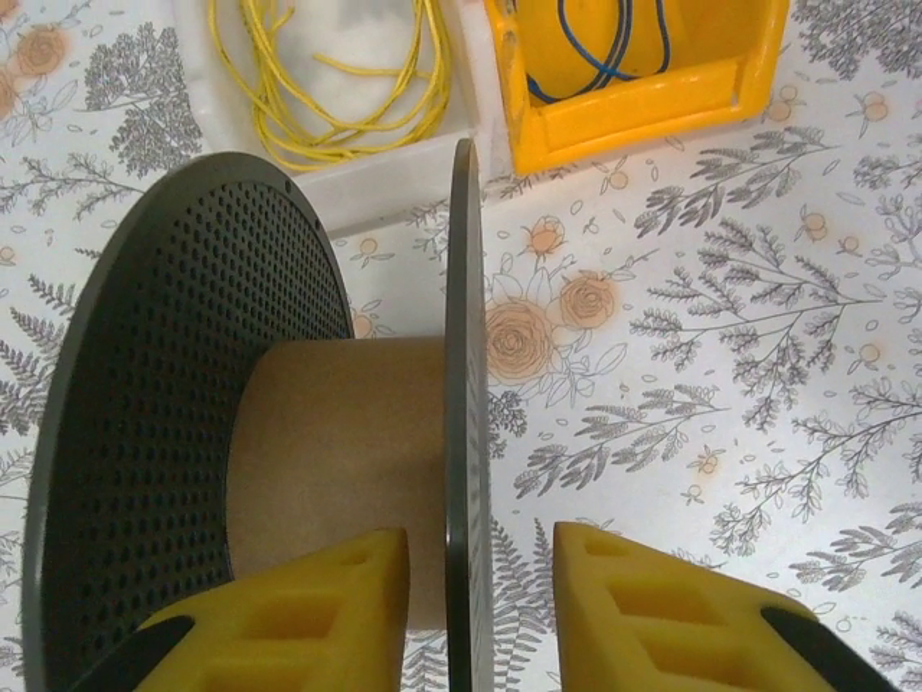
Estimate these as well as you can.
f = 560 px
[request] From which side should air be blown at the yellow bin at pixel (725,42) to move it away from the photo's middle, left or right?
[reply] left
[request] A crop window starts centred on the image; to bring it closer to the yellow bin at pixel (725,42), should it slide left or right?
[reply] right
